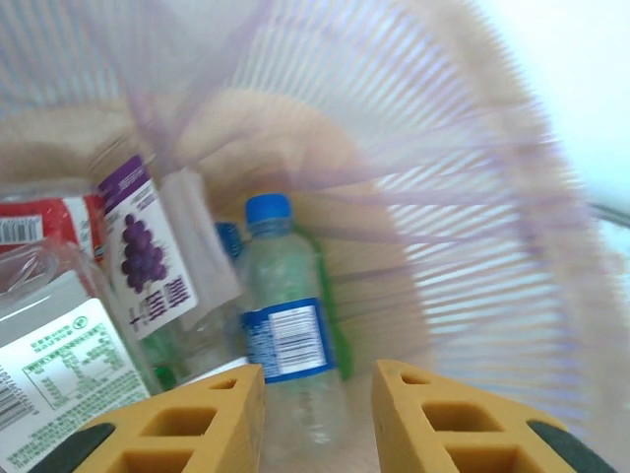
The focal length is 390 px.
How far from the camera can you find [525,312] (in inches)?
6.70

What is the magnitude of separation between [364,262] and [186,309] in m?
0.126

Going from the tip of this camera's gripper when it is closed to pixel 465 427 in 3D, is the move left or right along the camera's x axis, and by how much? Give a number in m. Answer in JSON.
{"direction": "right", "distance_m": 0.027}

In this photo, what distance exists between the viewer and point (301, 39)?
0.190 m

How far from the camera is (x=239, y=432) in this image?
0.067 m

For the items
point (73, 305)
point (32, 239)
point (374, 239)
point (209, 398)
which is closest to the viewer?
point (209, 398)

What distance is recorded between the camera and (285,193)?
0.285 metres

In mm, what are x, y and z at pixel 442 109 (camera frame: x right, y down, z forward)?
(63, -61, 186)

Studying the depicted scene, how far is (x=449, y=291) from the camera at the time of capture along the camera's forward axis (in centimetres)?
20.6

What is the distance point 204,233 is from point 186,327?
0.172 ft

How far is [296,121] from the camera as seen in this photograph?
243 millimetres

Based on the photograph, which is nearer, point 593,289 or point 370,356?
point 593,289

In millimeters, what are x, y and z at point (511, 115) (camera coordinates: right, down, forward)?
(85, -51, 163)

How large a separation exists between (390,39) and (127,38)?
11.8 cm

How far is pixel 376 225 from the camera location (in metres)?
0.244

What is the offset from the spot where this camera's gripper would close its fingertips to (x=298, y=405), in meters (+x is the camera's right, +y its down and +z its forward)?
(-0.009, 0.059, 0.122)

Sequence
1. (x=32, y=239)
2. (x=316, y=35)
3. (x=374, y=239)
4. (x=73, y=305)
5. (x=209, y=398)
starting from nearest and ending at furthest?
(x=209, y=398)
(x=73, y=305)
(x=32, y=239)
(x=316, y=35)
(x=374, y=239)

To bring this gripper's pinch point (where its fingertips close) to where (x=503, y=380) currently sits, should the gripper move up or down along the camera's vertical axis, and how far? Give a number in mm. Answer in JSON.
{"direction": "down", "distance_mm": 31}

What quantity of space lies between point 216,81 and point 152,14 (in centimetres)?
5.3

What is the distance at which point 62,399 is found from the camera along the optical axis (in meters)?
0.141

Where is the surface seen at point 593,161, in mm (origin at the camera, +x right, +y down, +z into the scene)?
(440, -118, 598)

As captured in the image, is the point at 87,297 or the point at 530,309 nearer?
the point at 87,297

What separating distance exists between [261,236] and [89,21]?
0.140 m

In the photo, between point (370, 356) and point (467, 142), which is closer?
point (467, 142)

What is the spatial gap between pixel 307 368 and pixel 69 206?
0.479 feet

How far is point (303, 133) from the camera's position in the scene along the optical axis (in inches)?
9.77

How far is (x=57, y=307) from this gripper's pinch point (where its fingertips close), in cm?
10.3
